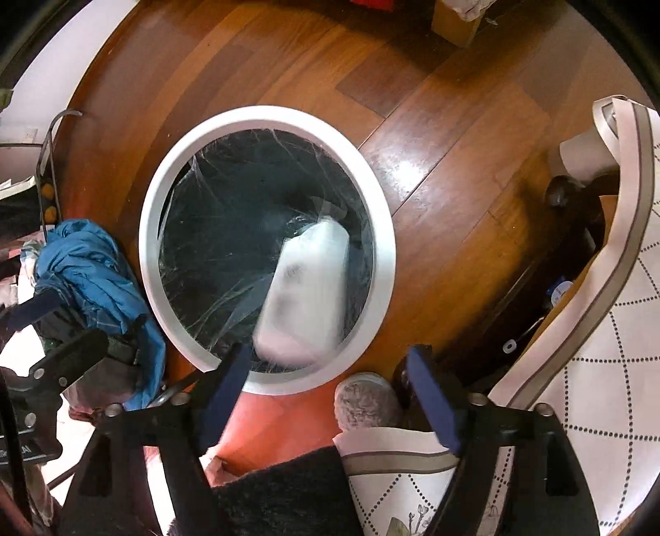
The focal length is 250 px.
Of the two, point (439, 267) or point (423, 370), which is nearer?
point (423, 370)

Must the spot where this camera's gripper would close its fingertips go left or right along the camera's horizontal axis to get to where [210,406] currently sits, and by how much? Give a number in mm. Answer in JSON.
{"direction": "left", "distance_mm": 40}

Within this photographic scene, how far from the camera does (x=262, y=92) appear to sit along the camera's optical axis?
1.321ft

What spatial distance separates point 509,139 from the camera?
0.327 m

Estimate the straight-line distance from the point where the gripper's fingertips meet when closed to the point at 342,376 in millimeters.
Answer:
382

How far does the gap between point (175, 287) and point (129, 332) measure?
1.103 ft

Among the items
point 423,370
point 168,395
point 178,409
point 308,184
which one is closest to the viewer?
point 178,409

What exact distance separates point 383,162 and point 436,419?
0.405 meters

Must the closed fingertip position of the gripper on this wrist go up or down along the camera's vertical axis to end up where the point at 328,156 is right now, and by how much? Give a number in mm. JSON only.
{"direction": "up", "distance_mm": 126}

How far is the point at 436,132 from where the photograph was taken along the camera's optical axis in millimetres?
359

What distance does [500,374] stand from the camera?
0.336 meters

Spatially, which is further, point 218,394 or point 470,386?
point 470,386

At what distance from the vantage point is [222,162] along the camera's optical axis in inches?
8.60

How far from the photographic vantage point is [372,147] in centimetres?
38.9

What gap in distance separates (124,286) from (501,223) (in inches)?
31.69

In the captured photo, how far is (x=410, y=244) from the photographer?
0.408 m

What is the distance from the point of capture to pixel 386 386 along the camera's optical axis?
0.433m

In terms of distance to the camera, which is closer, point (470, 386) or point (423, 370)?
point (423, 370)

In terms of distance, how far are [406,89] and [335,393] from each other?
592 millimetres

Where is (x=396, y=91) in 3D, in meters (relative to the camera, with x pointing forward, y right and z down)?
(0.356, 0.124, -0.340)

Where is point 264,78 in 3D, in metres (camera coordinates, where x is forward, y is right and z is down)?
(0.395, -0.131, -0.420)

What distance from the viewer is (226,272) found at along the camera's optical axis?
1.044 feet

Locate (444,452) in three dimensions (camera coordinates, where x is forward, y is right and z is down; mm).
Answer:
(194, 117, 174)

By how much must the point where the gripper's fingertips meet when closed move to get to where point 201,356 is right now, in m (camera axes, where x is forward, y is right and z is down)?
(0.091, -0.124, 0.038)

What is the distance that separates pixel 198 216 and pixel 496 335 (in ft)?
1.522

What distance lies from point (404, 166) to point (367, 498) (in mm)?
454

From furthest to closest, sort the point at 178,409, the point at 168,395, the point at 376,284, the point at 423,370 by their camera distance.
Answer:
the point at 168,395
the point at 376,284
the point at 423,370
the point at 178,409
